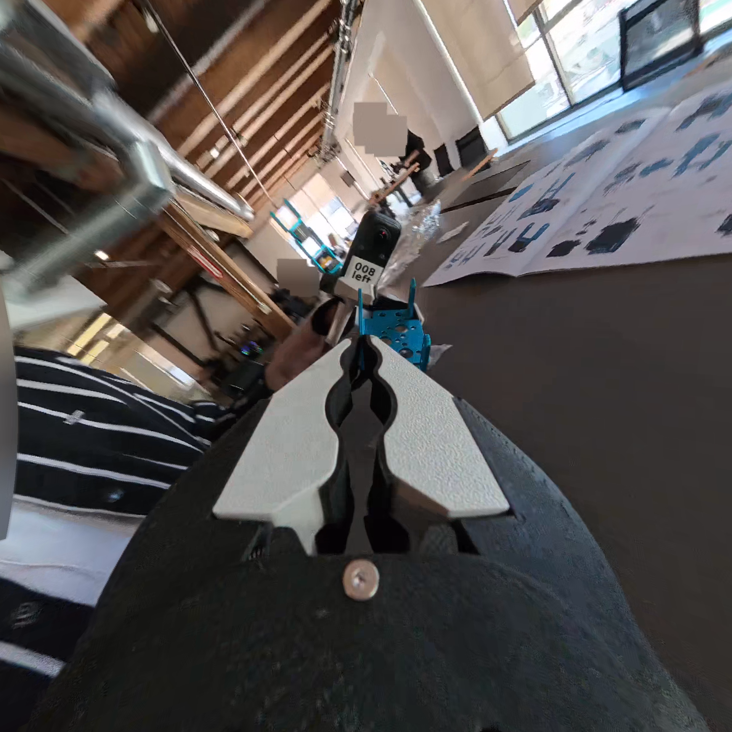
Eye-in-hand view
The z-distance from the camera to point 710,57 is 5 feet.
The camera sees point 452,174 at a depth of 11 feet.
From the viewpoint of this photo, point 301,313 is 11 feet away.
Point 209,235 has a depth from the camera of 13 feet.
As far as I can tell, point 20,133 is 6 feet from the camera.
